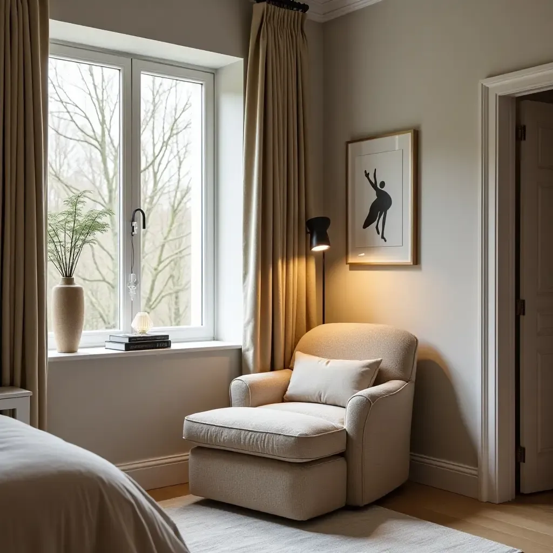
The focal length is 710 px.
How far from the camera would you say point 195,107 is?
4.40m

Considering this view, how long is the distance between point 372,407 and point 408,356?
51cm

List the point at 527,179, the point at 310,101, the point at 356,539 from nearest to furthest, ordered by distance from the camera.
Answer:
the point at 356,539 → the point at 527,179 → the point at 310,101

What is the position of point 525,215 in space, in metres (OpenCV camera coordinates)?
(1.29, -0.32, 3.67)

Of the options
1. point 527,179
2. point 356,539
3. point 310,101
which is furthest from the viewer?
point 310,101

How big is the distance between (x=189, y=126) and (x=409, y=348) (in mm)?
1915

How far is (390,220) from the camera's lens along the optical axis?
410 centimetres

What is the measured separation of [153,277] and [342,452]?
5.24 feet

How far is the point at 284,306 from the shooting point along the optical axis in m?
4.24

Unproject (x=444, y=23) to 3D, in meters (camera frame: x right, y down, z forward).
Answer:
(0.91, -1.37, 3.82)

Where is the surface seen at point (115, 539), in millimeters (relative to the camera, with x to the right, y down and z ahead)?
(-355, 581, 1563)

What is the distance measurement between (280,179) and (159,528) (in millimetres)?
2786

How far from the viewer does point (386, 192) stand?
4.13 metres

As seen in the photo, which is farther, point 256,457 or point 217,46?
point 217,46

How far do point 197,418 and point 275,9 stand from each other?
241cm

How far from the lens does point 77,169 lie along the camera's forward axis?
3943mm

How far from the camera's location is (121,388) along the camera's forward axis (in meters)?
3.73

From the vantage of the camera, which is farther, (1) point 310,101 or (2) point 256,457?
(1) point 310,101

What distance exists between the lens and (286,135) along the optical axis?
166 inches

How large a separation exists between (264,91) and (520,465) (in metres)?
2.51

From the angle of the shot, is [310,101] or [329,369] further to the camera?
[310,101]

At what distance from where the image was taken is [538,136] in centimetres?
372

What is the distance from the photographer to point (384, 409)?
11.2 feet
